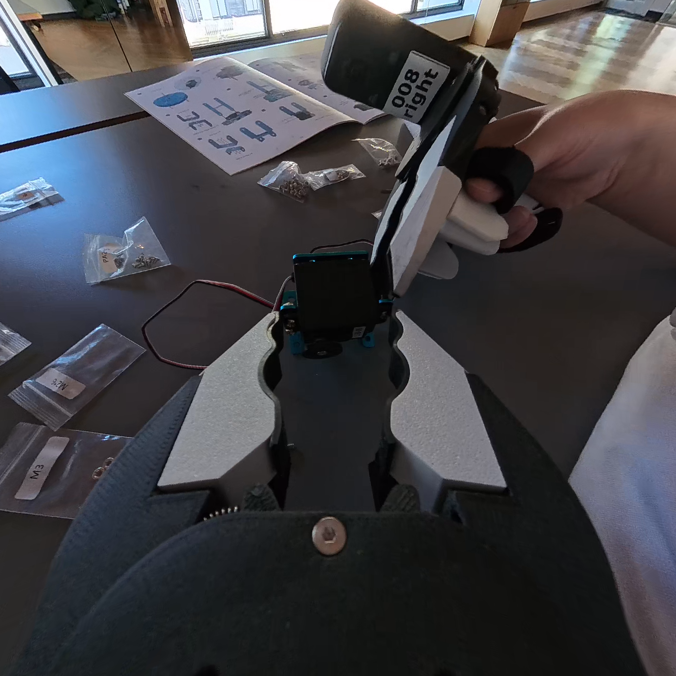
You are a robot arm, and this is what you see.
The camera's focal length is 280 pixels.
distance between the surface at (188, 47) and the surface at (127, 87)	343.7 cm
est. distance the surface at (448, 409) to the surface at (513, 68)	506.8 cm
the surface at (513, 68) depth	338.7 cm
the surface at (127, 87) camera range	42.4 cm
